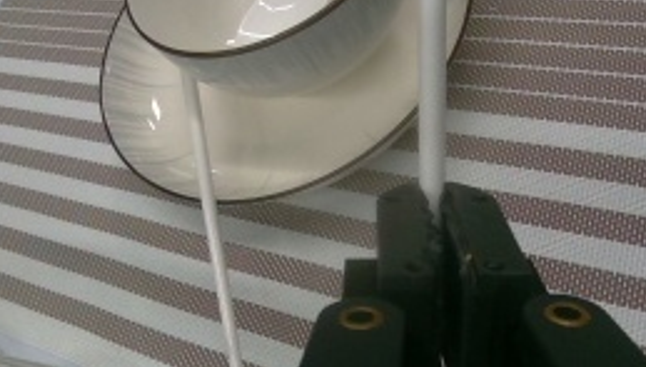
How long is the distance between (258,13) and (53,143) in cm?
14.9

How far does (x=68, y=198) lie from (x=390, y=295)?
10.34 inches

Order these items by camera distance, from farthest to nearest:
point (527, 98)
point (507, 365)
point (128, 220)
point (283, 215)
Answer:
point (128, 220) → point (283, 215) → point (527, 98) → point (507, 365)

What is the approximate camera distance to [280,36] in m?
0.184

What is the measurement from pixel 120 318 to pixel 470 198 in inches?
8.02

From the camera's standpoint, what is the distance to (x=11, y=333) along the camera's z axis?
27.7 centimetres

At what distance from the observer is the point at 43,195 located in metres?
0.306

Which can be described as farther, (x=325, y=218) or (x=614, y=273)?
(x=325, y=218)

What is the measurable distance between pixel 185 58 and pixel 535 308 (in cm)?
16.0

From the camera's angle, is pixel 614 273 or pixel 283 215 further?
pixel 283 215

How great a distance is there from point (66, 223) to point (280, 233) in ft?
0.408

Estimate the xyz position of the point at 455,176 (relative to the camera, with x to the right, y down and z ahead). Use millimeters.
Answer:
(55, -3, 218)

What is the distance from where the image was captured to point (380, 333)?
0.068 metres

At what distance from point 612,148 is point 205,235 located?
0.177 metres

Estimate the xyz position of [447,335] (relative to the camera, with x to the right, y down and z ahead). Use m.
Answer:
(0.020, 0.024, 0.083)

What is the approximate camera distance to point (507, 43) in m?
0.233

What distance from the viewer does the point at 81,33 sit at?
1.158ft

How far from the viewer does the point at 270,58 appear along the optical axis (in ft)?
0.626

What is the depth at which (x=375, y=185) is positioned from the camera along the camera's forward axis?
0.230 meters

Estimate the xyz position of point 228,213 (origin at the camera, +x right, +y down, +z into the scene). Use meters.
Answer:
(-0.042, 0.014, 0.255)

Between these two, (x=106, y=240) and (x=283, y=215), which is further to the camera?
(x=106, y=240)

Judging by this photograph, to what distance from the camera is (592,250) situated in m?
0.186

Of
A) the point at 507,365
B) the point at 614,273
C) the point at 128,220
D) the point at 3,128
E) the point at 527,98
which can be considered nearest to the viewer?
the point at 507,365
